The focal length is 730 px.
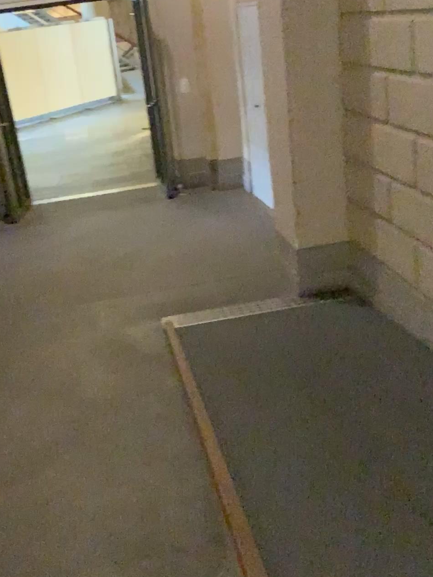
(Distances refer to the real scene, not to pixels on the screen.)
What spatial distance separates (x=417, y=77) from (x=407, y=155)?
0.40 m

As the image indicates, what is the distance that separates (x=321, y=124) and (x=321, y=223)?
661 mm

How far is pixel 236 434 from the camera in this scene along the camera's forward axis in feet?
10.4

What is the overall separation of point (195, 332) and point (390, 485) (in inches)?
77.5

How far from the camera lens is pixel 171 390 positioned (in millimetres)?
3966

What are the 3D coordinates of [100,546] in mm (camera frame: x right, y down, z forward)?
(-450, 1001, 2843)

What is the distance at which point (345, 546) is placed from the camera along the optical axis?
2.36m

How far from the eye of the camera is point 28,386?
415 cm

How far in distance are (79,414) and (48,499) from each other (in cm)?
71

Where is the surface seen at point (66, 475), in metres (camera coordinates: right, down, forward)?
(-0.68, 0.85, 3.31)

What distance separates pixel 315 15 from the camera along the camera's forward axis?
435 centimetres

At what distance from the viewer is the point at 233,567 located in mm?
2666

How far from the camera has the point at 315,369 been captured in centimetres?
376

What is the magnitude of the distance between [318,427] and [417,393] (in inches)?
20.5

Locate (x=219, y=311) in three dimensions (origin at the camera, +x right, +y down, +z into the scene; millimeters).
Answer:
(19, 152, 4788)

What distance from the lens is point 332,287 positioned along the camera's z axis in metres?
4.97

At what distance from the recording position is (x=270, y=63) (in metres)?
4.60
